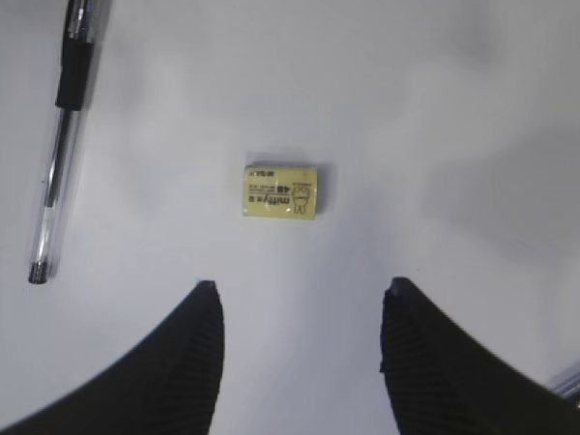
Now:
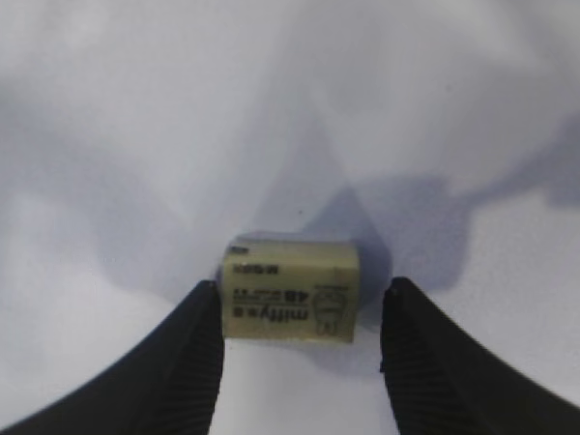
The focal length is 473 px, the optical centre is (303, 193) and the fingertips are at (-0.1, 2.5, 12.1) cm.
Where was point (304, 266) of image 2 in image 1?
[288, 172]
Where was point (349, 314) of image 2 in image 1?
[312, 201]
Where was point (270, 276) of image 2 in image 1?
[269, 177]
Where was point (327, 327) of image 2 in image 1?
[299, 208]
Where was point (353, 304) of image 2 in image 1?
[314, 196]
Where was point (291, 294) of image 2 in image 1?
[280, 188]
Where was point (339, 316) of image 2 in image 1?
[306, 202]
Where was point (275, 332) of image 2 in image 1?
[271, 211]
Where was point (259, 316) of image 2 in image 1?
[263, 201]
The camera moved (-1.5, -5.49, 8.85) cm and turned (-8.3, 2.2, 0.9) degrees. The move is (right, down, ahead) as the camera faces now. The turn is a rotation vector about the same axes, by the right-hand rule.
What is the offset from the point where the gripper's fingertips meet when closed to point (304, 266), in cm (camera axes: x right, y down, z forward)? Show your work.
In image 1: (288, 172)
Lens distortion: small
With the camera's turn undone = (288, 172) rotated by (8.3, -2.2, -0.9) degrees = (268, 103)
Parallax in y = 103 - 266 = -163 px
Pixels from centre = 103 - 193 = -90 px
Depth = (focal length * move down - pixels from centre * move ahead) / parallax = (473 * (-5.49) - (-90) * 8.85) / (-163) = (-2596.77 - (-796.5)) / (-163) = -1800.27 / (-163) = 11.0 cm
Right of the camera = (x - centre x) * depth / focal length = (304 - 303) * 11.0 / 473 = 0.0 cm
Down from the camera = (y - centre y) * depth / focal length = (266 - 193) * 11.0 / 473 = 1.7 cm
From the fingertips = (right, down, depth) - fingertips = (0.0, 1.7, 11.0) - (-0.1, 2.5, 12.1) = (0.1, -0.8, -1.1) cm
Between the fingers? maybe
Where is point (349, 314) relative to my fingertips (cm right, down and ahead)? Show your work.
In image 1: (312, 201)
Lens distortion: small
With the camera's turn undone = (312, 201) rotated by (8.3, -2.2, -0.9) degrees = (293, 132)
Parallax in y = 132 - 314 = -182 px
Pixels from centre = 132 - 193 = -61 px
Depth = (focal length * move down - pixels from centre * move ahead) / parallax = (473 * (-5.49) - (-61) * 8.85) / (-182) = (-2596.77 - (-539.85)) / (-182) = -2056.92 / (-182) = 11.3 cm
Right of the camera = (x - centre x) * depth / focal length = (349 - 303) * 11.3 / 473 = 1.1 cm
Down from the camera = (y - centre y) * depth / focal length = (314 - 193) * 11.3 / 473 = 2.9 cm
From the fingertips = (right, down, depth) - fingertips = (1.1, 2.9, 11.3) - (-0.1, 2.5, 12.1) = (1.2, 0.4, -0.8) cm
Between the fingers? yes
